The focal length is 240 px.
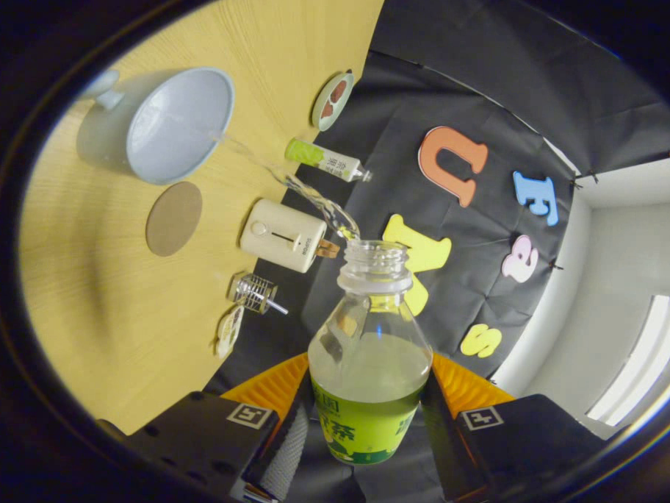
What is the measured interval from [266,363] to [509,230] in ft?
3.930

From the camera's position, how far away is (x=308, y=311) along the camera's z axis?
0.799 metres

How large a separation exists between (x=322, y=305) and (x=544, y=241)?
43.55 inches

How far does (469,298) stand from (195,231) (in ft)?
3.152

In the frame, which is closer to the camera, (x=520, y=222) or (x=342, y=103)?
(x=342, y=103)

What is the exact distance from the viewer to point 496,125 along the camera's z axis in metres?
0.693

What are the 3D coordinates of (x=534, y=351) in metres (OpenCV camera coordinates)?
(1.245, 0.749, 0.968)

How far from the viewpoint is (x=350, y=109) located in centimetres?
67.3

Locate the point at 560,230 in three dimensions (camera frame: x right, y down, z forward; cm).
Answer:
(119.5, -14.7, 82.6)

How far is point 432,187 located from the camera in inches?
29.63

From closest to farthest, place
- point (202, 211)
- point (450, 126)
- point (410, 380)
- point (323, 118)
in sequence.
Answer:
1. point (410, 380)
2. point (202, 211)
3. point (323, 118)
4. point (450, 126)

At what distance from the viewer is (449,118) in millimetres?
694

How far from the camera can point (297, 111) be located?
17.45 inches

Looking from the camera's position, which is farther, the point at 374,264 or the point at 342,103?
the point at 342,103

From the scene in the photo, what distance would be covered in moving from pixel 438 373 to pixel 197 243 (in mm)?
430

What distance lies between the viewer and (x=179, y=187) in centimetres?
26.9

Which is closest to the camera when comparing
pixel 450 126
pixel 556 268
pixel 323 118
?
pixel 323 118

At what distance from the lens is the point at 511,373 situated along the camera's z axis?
988mm

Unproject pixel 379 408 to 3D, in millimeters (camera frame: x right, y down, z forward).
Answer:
(17, 85, 86)

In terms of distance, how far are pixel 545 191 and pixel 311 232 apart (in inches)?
45.01

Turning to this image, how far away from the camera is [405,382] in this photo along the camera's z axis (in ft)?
0.292

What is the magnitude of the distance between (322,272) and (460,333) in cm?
66.5

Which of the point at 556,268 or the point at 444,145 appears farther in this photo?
the point at 556,268
